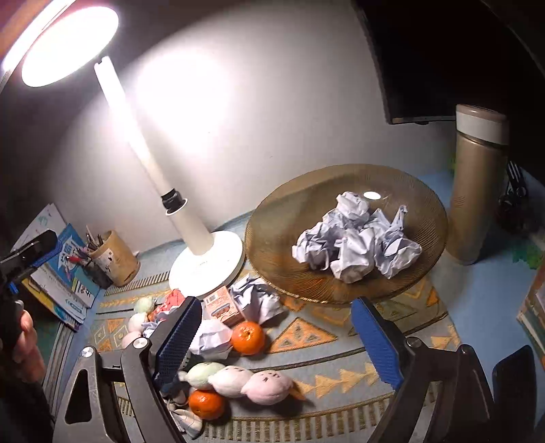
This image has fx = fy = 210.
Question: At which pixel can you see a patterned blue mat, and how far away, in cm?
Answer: x=307, y=336, 22.6cm

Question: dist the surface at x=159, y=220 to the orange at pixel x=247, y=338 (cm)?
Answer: Approx. 34.8cm.

